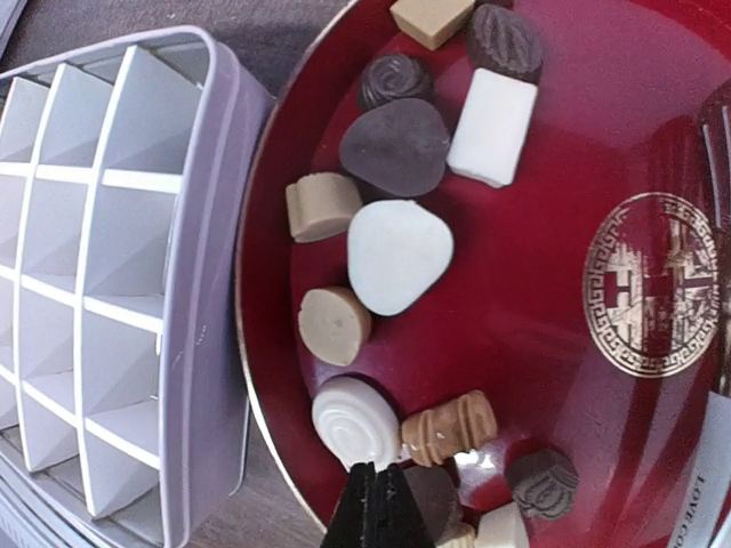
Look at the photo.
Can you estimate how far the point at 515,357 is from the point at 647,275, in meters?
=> Roughly 0.06 m
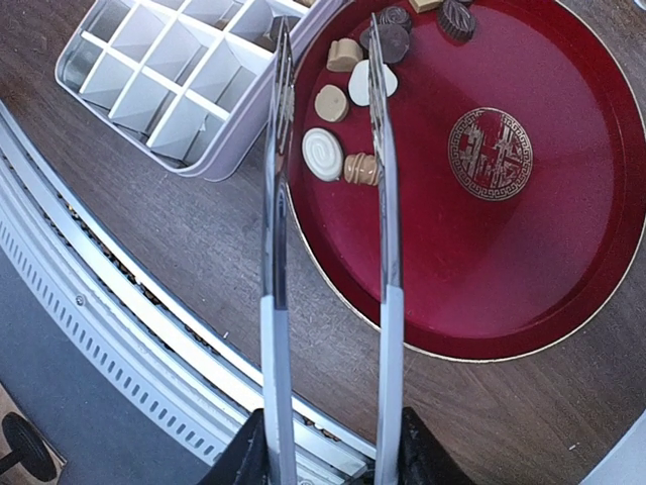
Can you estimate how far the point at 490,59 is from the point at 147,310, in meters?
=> Roughly 0.35 m
